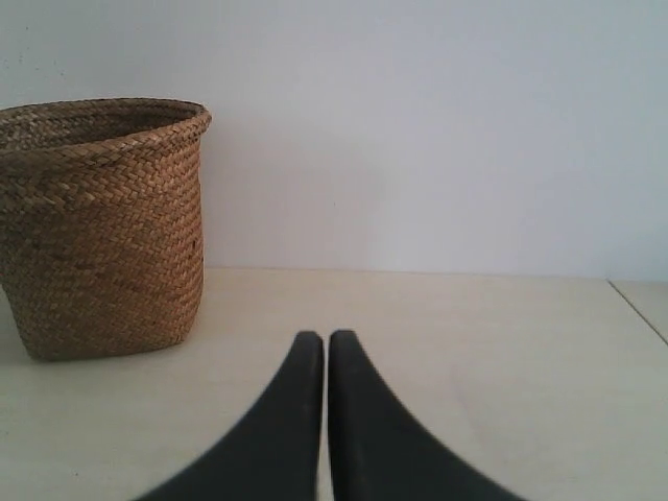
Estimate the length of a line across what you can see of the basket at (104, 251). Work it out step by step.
Actual size ≈ 30.1 cm
Opposite edges: (105, 99), (105, 356)
Size in pixels = 356 - 99 = 257 px
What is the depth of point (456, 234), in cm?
69.4
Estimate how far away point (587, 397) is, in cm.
49.4
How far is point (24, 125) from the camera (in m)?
0.597
